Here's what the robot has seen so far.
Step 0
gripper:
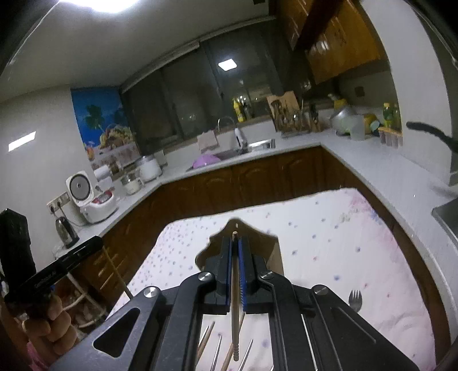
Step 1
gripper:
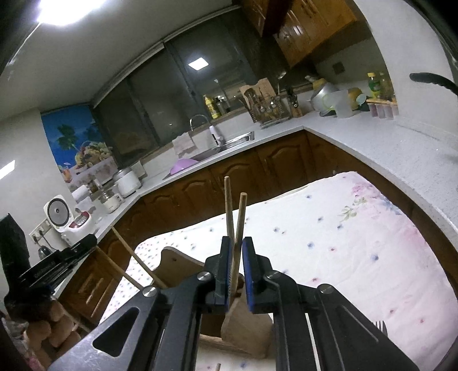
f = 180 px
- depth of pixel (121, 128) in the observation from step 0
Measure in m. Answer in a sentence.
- Its depth is about 1.9 m.
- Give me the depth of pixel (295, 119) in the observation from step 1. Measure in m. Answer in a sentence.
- I'd say 1.3 m.
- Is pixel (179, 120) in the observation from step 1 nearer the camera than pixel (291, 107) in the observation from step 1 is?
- No
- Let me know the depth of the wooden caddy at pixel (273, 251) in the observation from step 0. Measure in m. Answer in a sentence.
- It's about 0.3 m away.
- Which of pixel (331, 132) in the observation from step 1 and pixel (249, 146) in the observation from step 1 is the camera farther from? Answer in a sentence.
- The farther one is pixel (249, 146) in the observation from step 1.
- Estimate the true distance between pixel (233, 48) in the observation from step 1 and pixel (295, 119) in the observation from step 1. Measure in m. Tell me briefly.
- About 1.0 m apart.
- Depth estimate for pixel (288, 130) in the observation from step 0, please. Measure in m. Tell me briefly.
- Estimated at 1.5 m.
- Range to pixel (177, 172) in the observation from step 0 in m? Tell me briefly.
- Approximately 1.7 m.
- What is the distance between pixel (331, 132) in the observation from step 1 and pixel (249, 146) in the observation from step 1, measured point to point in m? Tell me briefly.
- Just about 0.6 m.
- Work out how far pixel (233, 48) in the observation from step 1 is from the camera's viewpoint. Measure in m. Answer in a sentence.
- It's roughly 1.3 m from the lens.
